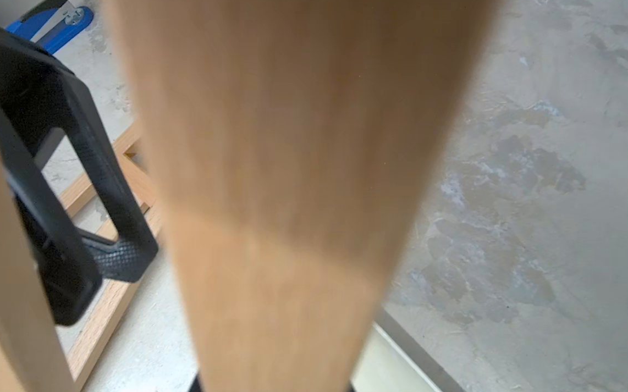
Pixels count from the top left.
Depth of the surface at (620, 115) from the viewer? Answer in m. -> 0.314 metres or so.
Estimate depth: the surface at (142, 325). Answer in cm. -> Roughly 30.4 centimetres.
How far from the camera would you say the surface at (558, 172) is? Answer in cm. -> It's 30.5 centimetres away.
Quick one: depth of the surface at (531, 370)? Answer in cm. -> About 26.6 centimetres from the camera.
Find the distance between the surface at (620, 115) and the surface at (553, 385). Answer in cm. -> About 19.7 centimetres, straight-line.
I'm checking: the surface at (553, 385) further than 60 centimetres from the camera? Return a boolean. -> False
